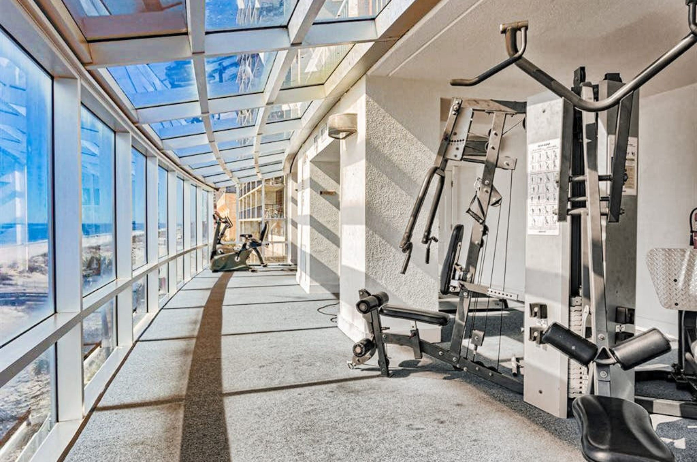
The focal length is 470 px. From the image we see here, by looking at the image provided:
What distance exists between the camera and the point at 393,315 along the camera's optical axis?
12.6ft

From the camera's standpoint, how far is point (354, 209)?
516 cm

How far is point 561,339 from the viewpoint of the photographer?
1.86 metres

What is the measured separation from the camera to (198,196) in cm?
1297

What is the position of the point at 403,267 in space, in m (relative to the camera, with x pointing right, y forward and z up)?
(0.44, 3.69, -0.29)

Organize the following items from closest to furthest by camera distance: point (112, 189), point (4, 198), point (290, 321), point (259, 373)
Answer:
point (4, 198) < point (259, 373) < point (112, 189) < point (290, 321)

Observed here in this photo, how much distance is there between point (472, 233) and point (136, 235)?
181 inches

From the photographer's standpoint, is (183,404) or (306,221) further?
(306,221)

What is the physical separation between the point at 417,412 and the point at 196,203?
10849 millimetres

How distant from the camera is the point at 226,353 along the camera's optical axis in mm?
4523

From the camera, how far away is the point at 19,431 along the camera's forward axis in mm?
2648

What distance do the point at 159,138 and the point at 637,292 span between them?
6.29 metres

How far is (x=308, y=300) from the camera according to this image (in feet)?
24.8

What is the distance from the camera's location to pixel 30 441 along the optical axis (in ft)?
8.96

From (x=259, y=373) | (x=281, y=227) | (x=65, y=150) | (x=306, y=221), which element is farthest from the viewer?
(x=281, y=227)

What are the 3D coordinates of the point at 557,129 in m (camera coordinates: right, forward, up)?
(1.34, 2.99, 0.65)

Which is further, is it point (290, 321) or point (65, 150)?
point (290, 321)

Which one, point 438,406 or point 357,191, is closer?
point 438,406

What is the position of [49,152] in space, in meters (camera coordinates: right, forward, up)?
(-1.92, 3.00, 0.51)

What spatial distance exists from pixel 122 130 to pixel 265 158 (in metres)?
5.76

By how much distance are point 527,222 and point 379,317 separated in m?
1.42

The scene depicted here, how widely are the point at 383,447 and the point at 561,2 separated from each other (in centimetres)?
296

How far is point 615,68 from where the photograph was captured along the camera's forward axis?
435 cm
